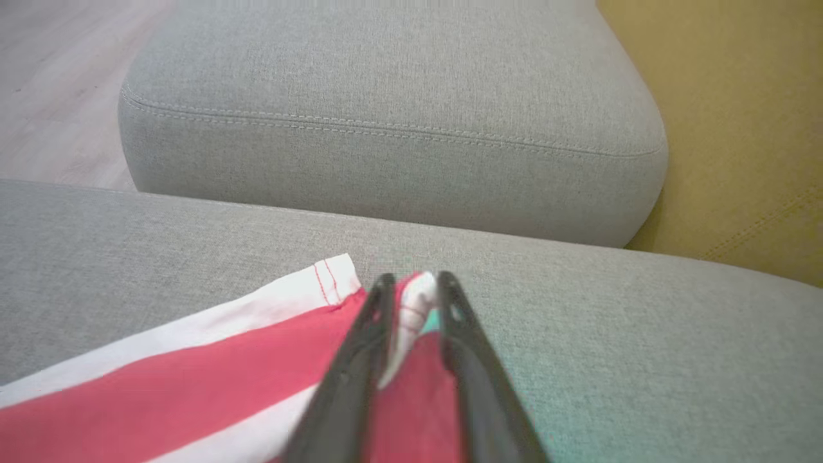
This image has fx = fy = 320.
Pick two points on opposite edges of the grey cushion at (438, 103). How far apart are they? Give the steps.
Physical size ~ 50.5 cm
Opposite edges: (131, 67), (664, 131)
Size in the image = sqrt((664 - 131)**2 + (131 - 67)**2) = 537 px
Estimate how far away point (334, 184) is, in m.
0.287
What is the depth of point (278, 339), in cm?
11.8
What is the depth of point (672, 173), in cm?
33.8
